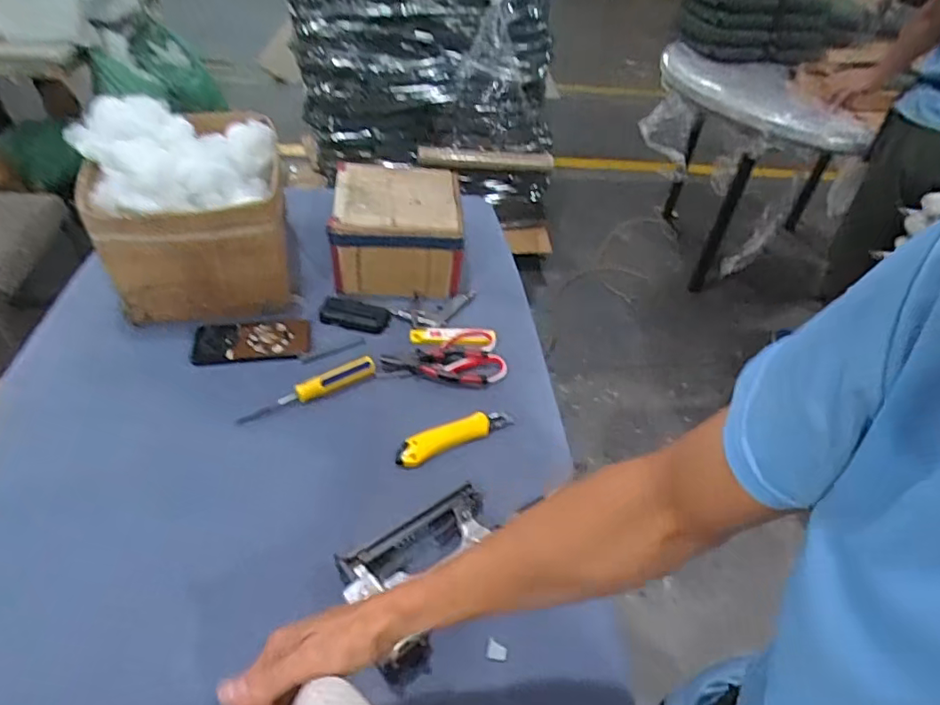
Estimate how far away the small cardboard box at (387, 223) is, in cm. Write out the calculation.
Edge pixels: (327, 231), (464, 231)
Real span parallel to the image plane ≈ 24.0 cm
Apparent span = 464 - 327 = 137 px
Focal length ≈ 560 px
Depth = focal length · real span / apparent span = 560 · 24.0 / 137 = 98.1 cm
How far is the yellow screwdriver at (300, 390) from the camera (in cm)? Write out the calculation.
Edge pixels: (236, 422), (376, 363)
Real span parallel to the image plane ≈ 20.9 cm
Apparent span = √((376 - 236)² + (422 - 363)²) = 152 px
Depth = focal length · real span / apparent span = 560 · 20.9 / 152 = 77.0 cm
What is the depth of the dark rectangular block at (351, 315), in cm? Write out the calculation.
Edge pixels: (320, 307), (389, 324)
Real span parallel to the image plane ≈ 11.3 cm
Apparent span = √((389 - 320)² + (324 - 307)²) = 71 px
Depth = focal length · real span / apparent span = 560 · 11.3 / 71 = 89.1 cm
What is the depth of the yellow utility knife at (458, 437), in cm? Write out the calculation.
Edge pixels: (395, 462), (505, 414)
Real span parallel to the image plane ≈ 15.9 cm
Apparent span = √((505 - 395)² + (462 - 414)²) = 120 px
Depth = focal length · real span / apparent span = 560 · 15.9 / 120 = 74.2 cm
